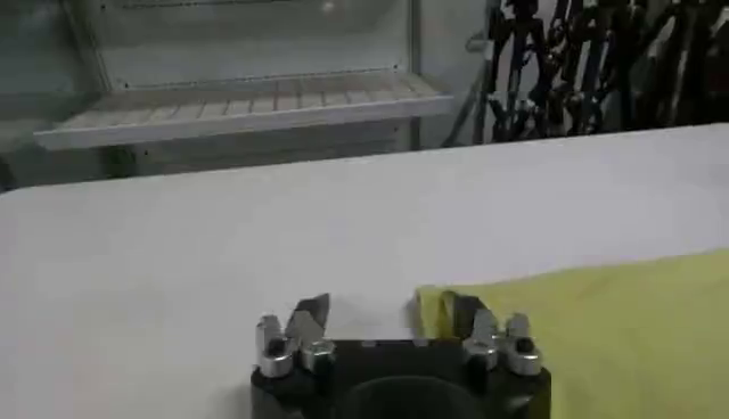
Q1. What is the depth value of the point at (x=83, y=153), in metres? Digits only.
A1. 1.015

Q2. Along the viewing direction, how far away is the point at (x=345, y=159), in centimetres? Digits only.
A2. 43.2

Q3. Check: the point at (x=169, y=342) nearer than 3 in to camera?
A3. no

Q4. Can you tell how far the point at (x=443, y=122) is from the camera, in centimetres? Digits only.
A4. 132.1

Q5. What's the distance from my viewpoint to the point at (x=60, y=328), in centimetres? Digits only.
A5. 22.5

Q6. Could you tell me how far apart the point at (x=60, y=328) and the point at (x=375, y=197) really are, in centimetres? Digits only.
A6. 24.8

